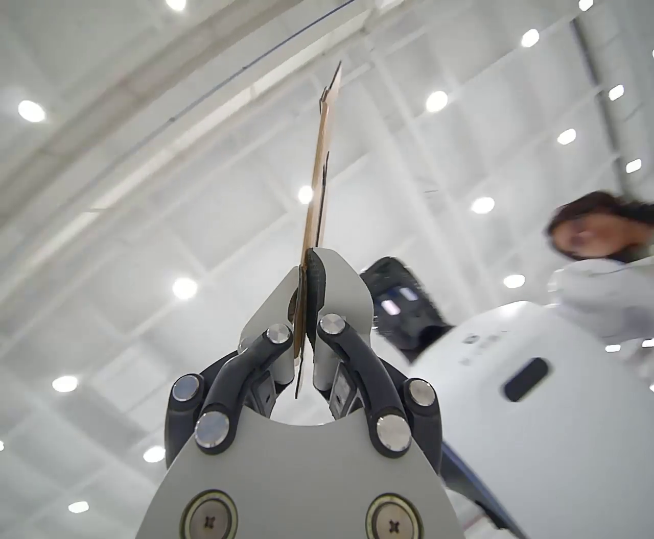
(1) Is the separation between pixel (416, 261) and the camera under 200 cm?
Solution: No.
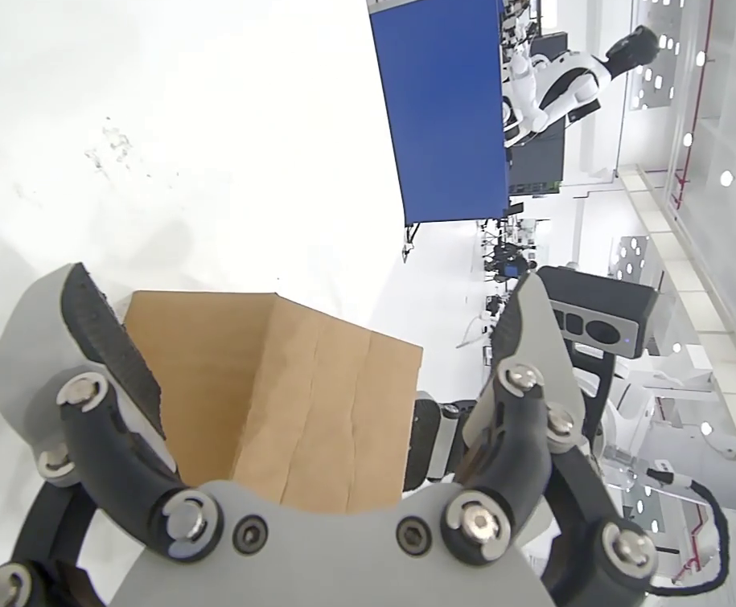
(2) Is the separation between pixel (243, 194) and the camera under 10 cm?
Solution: No.
